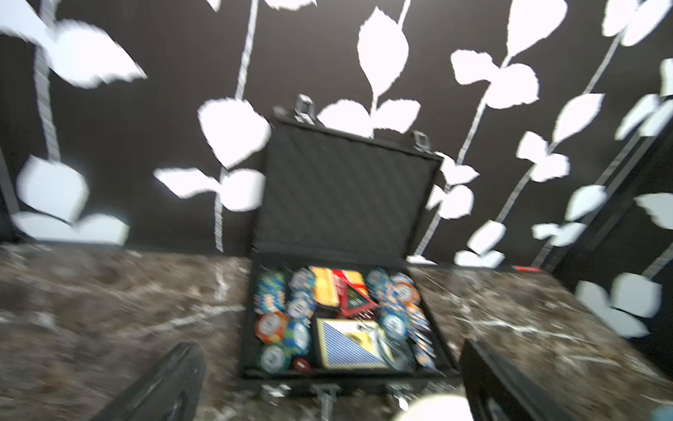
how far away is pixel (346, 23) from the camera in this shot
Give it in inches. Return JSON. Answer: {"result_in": 14.4}
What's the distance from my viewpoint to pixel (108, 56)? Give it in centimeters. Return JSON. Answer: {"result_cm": 32.3}
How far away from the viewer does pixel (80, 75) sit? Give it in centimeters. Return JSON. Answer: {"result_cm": 32.5}
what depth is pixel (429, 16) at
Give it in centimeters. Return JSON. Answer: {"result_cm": 38.7}
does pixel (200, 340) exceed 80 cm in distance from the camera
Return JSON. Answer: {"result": false}
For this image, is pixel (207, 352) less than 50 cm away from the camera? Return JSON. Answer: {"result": true}
